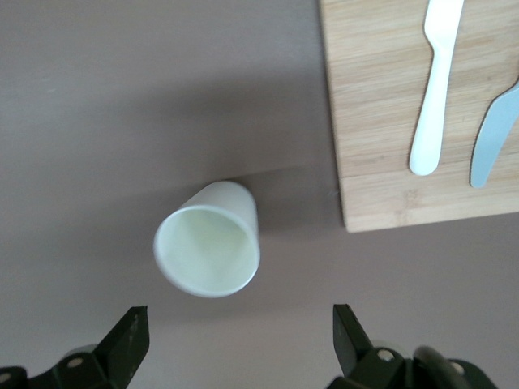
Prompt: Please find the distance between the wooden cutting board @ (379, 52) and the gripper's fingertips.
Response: 8.2in

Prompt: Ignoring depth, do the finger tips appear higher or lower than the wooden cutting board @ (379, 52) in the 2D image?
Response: lower

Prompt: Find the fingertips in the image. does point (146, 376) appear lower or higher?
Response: lower

